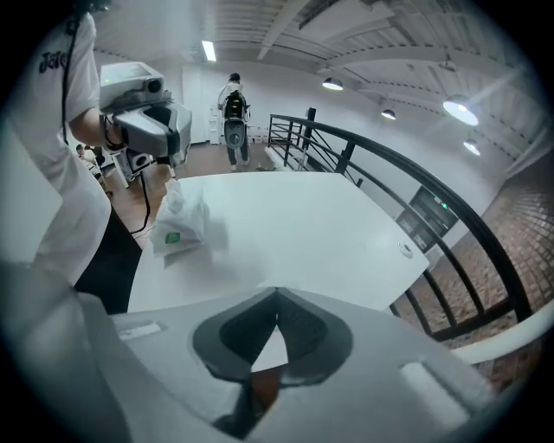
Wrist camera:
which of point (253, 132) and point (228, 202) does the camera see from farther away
Point (253, 132)
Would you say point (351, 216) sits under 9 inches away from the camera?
No
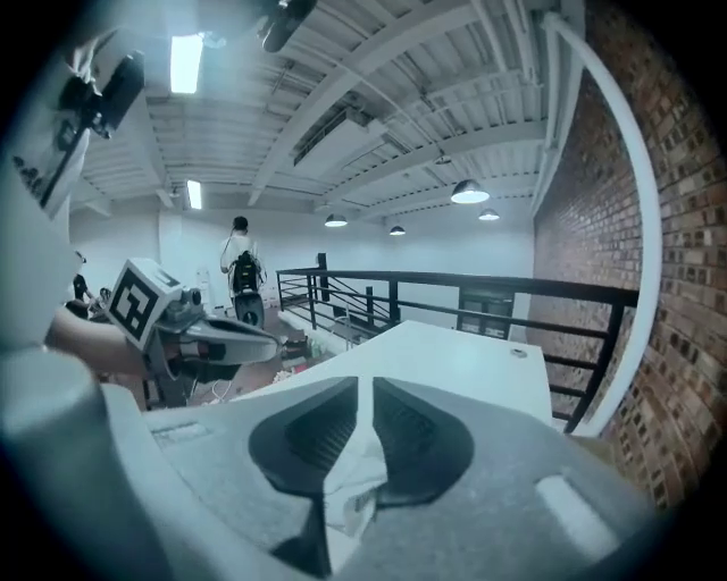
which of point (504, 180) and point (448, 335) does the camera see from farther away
Point (504, 180)
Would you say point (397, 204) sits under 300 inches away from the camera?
Yes
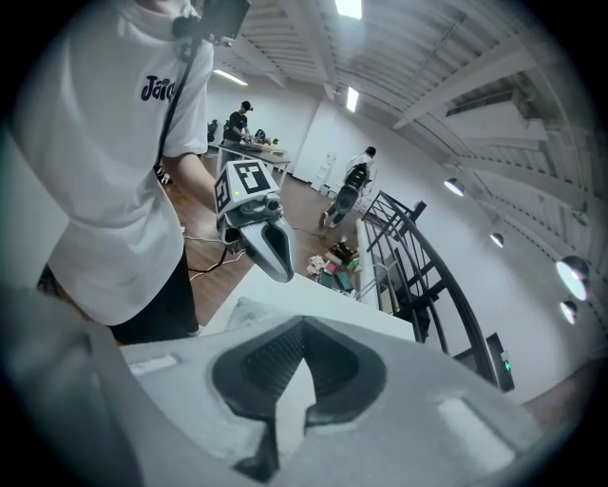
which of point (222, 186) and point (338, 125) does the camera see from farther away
Point (338, 125)
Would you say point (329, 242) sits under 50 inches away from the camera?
No
